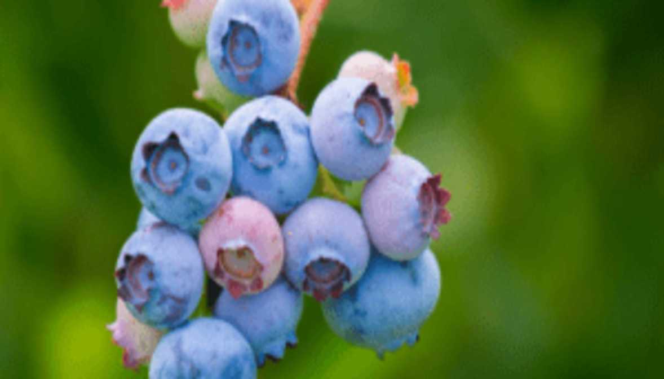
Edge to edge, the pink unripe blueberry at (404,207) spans 1.4cm.
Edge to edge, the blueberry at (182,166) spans 1.4cm.
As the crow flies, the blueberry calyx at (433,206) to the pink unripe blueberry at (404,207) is 0.4cm.
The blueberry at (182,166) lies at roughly 15.1cm from the camera.
